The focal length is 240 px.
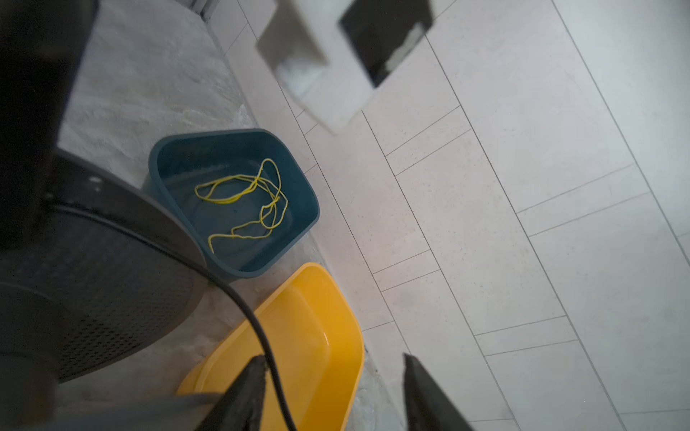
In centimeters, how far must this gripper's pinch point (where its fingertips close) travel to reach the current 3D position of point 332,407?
26.2

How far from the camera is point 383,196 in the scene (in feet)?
1.48

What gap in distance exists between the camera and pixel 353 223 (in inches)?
19.13

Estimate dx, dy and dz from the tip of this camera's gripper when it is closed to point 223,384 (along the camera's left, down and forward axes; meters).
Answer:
(0.113, 0.099, 0.160)

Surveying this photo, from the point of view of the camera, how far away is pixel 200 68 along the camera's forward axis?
1.418 feet

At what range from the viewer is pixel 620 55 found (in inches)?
11.45

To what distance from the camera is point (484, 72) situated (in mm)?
350

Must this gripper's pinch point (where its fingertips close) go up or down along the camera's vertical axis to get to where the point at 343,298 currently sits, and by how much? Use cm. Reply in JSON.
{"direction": "down", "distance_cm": 4.7}

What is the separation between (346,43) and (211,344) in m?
0.29

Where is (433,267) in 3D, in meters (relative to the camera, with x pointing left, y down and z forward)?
(-0.182, 0.061, 0.436)

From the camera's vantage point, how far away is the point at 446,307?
439 mm

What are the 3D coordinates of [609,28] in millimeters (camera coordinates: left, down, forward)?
(-330, -228, 291)

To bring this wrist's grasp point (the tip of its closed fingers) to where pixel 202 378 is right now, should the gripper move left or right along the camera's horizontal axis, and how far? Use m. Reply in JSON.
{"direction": "left", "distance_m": 0.099}

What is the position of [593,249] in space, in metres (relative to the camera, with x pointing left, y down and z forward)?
(-0.362, 0.021, 0.335)

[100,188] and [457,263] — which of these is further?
[457,263]

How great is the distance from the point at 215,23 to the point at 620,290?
84.6 cm

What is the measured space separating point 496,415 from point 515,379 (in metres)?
0.08

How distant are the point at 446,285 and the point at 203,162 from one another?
1.418 ft

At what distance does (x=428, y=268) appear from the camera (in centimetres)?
44.0

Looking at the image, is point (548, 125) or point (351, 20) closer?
point (351, 20)

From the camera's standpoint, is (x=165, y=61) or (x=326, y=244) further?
(x=326, y=244)

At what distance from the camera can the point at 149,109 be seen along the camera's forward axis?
31.8 centimetres

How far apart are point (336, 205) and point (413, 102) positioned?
0.22m

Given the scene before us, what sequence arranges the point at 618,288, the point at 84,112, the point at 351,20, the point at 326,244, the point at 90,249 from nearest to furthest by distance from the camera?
the point at 351,20 < the point at 90,249 < the point at 84,112 < the point at 618,288 < the point at 326,244

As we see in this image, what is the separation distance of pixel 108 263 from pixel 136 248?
0.035 feet

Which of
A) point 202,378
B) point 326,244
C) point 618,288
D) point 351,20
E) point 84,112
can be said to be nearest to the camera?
point 351,20

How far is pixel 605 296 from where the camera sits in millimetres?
339
